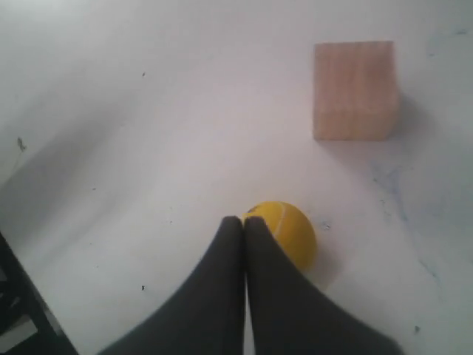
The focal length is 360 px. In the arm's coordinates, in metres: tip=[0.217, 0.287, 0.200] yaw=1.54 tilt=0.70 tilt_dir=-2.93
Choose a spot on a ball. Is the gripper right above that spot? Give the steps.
Ball: at (284, 233)
Where the gripper would land: (275, 274)
Error right in the picture ~ 0.010 m
Error up in the picture ~ 0.027 m
Picture right, in the arm's axes = (cos(yaw), sin(yaw)) = (cos(1.54), sin(1.54)) = (0.031, 1.000)
Picture up, in the arm's axes = (-sin(yaw), cos(yaw)) = (-1.000, 0.031)
Move = error right * picture right + error up * picture up = 0.010 * (0.031, 1.000) + 0.027 * (-1.000, 0.031) = (-0.027, 0.011) m
Target = tip + move = (0.217, 0.287) + (-0.027, 0.011) = (0.190, 0.298) m
Distance to move = sqrt((-0.027)**2 + 0.011**2) = 0.029 m
Lined up (within 0.02 m)? 0.029 >= 0.02, so no
